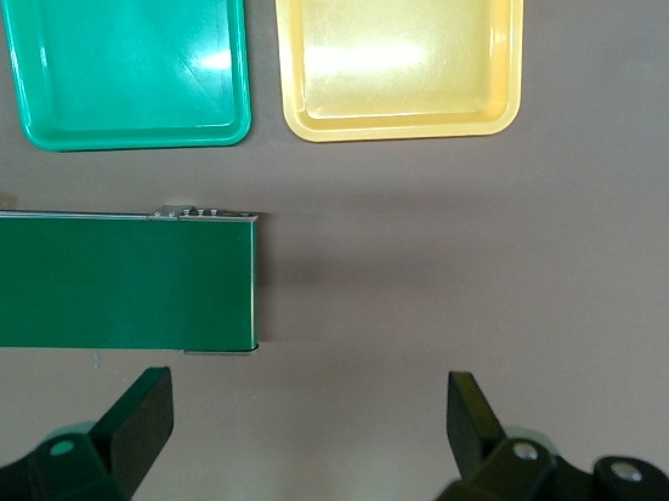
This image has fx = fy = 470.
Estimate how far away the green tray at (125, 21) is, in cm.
49.6
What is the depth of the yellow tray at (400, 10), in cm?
51.3
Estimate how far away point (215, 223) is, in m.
0.498
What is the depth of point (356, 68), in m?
0.537
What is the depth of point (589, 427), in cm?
63.9
